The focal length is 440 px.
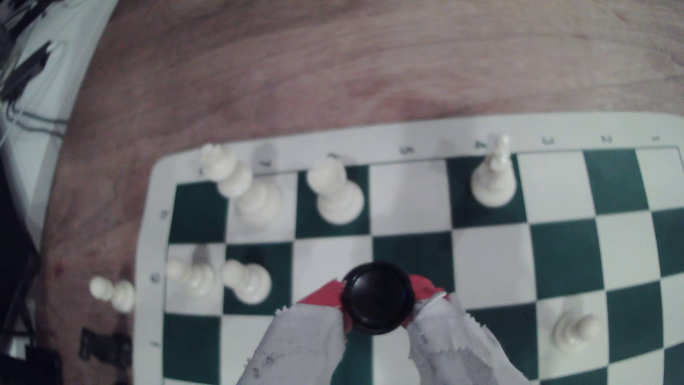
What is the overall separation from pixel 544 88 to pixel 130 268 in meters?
0.259

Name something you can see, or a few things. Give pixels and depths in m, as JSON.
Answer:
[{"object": "mat", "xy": [148, 237], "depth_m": 0.226}, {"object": "white pawn", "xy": [246, 280], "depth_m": 0.188}, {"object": "white knight", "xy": [494, 178], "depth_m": 0.187}]

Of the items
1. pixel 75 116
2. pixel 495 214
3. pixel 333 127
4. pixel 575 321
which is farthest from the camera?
pixel 75 116

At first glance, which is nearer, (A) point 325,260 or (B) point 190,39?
(A) point 325,260

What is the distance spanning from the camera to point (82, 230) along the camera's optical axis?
23.9cm

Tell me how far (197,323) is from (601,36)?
0.299m

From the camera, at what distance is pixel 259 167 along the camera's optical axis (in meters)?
0.231

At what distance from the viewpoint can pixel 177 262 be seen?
0.611ft

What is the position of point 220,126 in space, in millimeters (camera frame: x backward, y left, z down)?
(-247, 82, -44)

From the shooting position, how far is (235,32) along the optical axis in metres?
0.277

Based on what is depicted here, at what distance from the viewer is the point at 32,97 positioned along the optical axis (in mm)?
327

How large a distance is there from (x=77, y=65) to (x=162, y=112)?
0.174 metres

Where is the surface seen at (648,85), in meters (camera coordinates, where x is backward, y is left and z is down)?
(-0.211, -0.185, -0.075)

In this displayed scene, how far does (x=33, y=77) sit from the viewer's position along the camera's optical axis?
1.122 feet

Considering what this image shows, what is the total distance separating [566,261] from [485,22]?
15.4 centimetres

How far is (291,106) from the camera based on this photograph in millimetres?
242

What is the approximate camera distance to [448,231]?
20.1 cm

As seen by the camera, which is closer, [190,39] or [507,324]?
[507,324]
